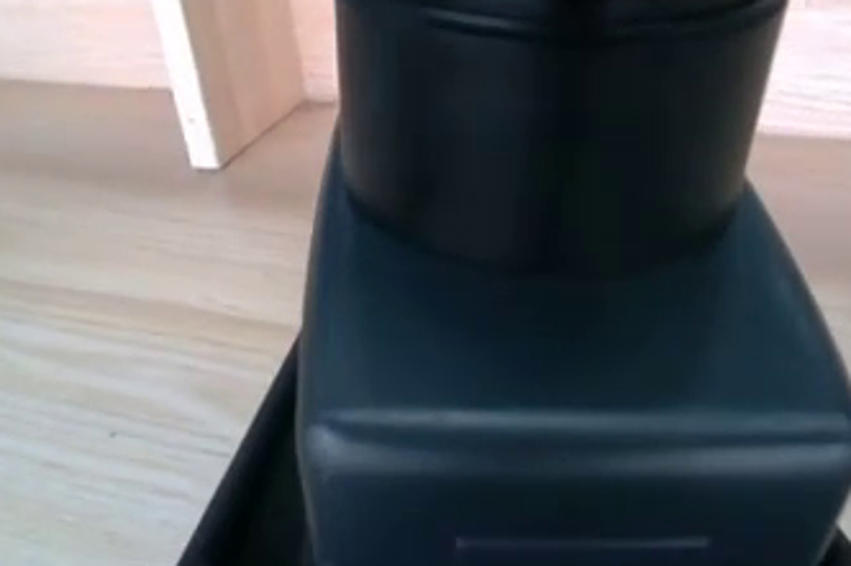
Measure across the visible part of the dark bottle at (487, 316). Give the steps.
Real span ≈ 3.8 cm
Edges: (306, 316), (818, 316)
Span in pixels = 818 − 306 = 512 px
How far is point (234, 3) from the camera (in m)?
0.446
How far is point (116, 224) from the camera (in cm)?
41.2
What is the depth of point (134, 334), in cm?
33.7
